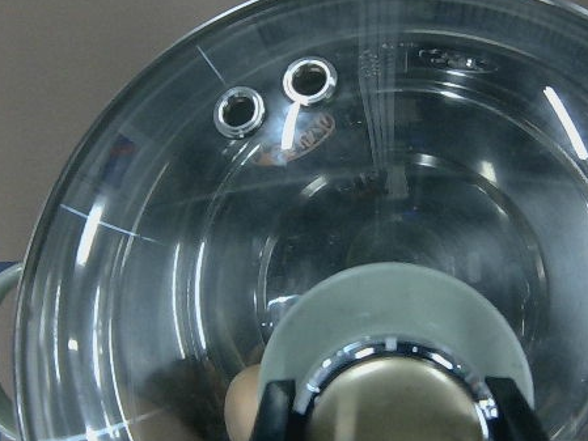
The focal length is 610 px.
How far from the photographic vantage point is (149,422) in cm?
22.8

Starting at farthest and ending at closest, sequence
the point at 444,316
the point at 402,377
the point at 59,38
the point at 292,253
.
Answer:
the point at 59,38
the point at 292,253
the point at 444,316
the point at 402,377

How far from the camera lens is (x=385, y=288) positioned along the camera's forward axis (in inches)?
6.40

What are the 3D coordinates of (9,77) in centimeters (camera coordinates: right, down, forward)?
(-15.8, -8.0, 35.0)

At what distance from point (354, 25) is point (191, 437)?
164 mm

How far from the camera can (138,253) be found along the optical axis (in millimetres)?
225

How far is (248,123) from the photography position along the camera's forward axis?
0.232 m

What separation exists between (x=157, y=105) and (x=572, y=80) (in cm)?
13.8

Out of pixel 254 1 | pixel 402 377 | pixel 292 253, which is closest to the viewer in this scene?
pixel 402 377

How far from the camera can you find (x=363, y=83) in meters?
0.229

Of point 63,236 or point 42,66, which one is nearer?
point 63,236

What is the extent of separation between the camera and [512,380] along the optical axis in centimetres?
14.9

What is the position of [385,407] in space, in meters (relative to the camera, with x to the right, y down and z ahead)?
(0.020, 0.041, 0.136)

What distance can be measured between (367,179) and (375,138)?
0.084 feet

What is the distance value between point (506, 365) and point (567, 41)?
10.3 centimetres

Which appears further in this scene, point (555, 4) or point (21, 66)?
point (21, 66)

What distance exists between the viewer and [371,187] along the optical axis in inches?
11.19

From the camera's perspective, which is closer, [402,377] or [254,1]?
[402,377]

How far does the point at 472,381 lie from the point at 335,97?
134 millimetres

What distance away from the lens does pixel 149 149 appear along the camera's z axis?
0.691ft

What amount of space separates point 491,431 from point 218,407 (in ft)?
0.484

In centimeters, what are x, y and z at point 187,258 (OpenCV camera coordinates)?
(-4.2, 1.5, 25.0)

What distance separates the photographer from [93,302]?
0.215m
